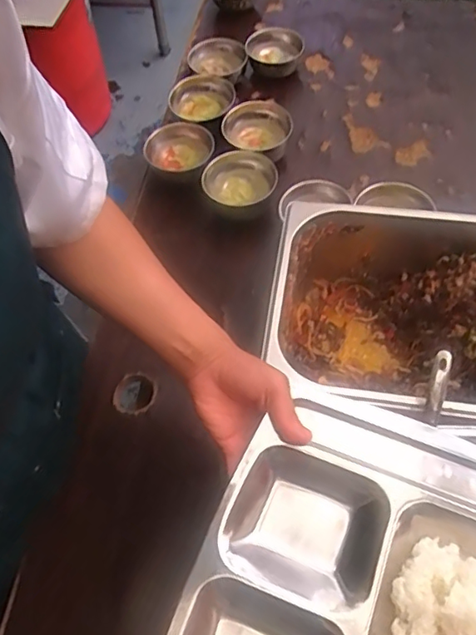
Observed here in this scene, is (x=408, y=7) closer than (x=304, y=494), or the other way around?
(x=304, y=494)

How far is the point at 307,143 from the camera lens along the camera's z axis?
98.5 centimetres

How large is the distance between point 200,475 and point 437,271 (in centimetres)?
41.0

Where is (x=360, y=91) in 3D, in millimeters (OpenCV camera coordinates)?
(238, -439, 1039)

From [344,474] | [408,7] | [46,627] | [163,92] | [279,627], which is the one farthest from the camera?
[163,92]

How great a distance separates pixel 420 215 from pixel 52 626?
2.122 ft

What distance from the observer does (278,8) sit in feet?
3.929

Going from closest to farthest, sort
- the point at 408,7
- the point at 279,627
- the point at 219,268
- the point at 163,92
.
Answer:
the point at 279,627 < the point at 219,268 < the point at 408,7 < the point at 163,92

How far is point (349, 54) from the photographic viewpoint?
1.086m

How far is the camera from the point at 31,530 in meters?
0.636

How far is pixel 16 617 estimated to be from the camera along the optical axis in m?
0.611

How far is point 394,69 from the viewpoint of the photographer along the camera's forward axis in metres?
1.085

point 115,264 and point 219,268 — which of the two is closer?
point 115,264

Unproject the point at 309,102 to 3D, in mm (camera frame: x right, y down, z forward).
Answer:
(137, -415, 1038)

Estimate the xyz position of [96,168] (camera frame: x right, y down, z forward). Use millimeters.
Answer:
(-115, -121, 439)

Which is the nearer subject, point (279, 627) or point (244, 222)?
point (279, 627)

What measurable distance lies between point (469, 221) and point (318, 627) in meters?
0.505

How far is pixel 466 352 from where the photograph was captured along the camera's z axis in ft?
2.121

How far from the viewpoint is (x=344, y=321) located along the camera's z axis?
2.530 ft

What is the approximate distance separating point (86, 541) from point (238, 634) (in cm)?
30.3

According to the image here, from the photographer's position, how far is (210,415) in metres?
0.470

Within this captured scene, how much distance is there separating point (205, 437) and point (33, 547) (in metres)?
0.235

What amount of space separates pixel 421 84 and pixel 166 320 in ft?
2.757
